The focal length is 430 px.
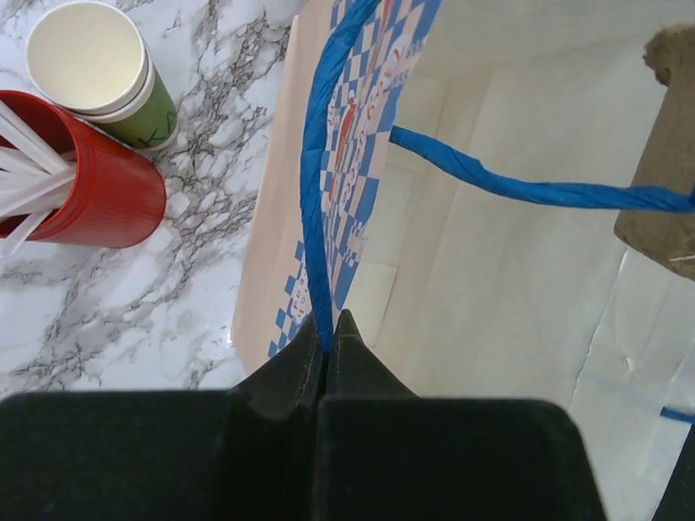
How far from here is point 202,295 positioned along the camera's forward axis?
45.2 cm

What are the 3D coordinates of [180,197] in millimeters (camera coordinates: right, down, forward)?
(-181, -73, 452)

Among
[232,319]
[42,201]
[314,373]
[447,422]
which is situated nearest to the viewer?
[447,422]

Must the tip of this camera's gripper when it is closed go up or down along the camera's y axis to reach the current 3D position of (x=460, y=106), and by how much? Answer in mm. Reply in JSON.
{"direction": "up", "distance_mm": 150}

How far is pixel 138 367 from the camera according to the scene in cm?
45.1

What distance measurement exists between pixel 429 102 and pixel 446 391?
240 mm

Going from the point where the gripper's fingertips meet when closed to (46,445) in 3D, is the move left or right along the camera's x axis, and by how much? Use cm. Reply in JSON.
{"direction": "left", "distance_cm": 1.7}

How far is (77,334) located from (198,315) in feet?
0.428

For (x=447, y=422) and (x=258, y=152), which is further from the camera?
(x=258, y=152)

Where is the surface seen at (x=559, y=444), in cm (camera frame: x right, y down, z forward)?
(1.6, 1.3, 3.2)

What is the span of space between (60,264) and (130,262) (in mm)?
75

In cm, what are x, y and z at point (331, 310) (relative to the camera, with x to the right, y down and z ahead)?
(-0.5, 1.2, 11.4)

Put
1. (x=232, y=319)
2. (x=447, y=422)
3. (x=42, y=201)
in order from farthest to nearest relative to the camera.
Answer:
1. (x=232, y=319)
2. (x=42, y=201)
3. (x=447, y=422)

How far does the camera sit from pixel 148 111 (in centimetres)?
36.6

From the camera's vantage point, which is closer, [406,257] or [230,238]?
[406,257]

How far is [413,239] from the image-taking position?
383 mm

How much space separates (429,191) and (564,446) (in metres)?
0.354

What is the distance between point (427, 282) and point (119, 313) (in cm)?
32.5

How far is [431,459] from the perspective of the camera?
0.031 metres

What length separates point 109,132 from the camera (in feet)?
1.226

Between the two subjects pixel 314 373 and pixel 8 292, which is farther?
pixel 8 292

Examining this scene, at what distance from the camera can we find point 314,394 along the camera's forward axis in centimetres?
8.0

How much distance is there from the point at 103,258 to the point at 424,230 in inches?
13.28

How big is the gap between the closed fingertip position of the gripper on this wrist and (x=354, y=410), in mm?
116

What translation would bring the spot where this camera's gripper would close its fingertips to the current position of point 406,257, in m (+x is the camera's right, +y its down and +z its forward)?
(0.057, -0.026, 0.238)

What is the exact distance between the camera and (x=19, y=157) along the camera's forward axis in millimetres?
329

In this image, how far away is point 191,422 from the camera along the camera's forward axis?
0.033 meters
